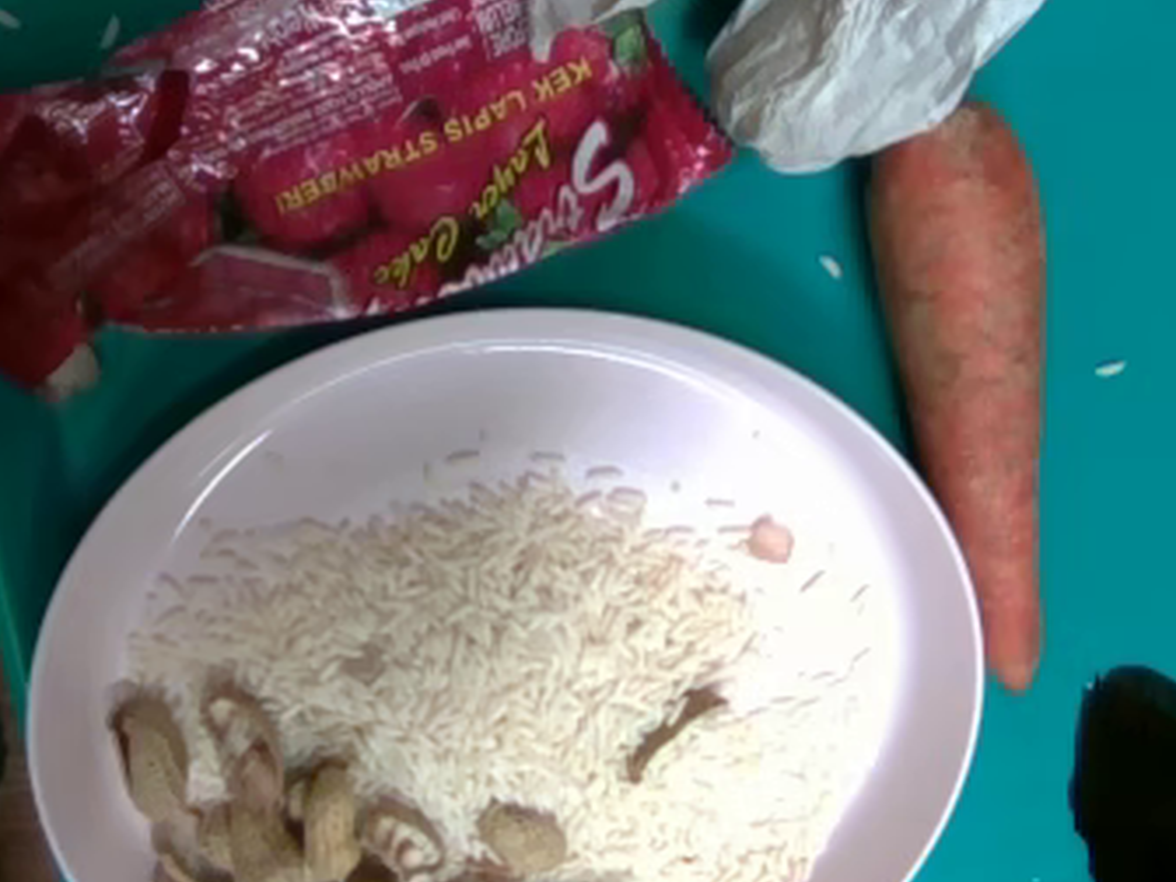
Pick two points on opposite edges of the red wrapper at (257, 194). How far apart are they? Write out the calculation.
Real size ≈ 5.1 cm
Opposite edges: (186, 19), (309, 320)
Size in pixels = √((309 − 186)² + (320 − 19)²) = 325 px
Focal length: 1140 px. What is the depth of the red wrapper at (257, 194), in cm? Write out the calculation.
Depth = focal length × real size ÷ size in pixels = 1140 × 5.1 ÷ 325 = 17.9 cm
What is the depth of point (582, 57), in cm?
18.0
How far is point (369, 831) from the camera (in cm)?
23.2
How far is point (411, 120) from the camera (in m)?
0.183
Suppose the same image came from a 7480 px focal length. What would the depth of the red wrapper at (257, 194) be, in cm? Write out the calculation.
Depth = focal length × real size ÷ size in pixels = 7480 × 5.1 ÷ 325 = 117.4 cm
